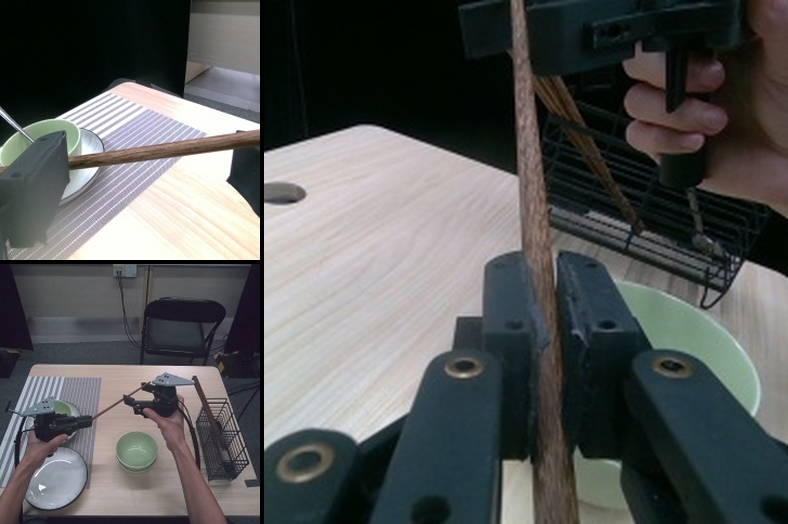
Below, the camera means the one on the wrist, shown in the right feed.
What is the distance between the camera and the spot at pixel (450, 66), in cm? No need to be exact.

117 centimetres

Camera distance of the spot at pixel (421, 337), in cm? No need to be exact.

34 centimetres

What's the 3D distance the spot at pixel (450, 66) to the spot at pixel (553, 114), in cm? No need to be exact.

86 centimetres

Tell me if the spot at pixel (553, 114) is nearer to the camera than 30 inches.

yes

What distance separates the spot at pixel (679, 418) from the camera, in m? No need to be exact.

0.06 metres

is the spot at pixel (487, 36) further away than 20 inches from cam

no

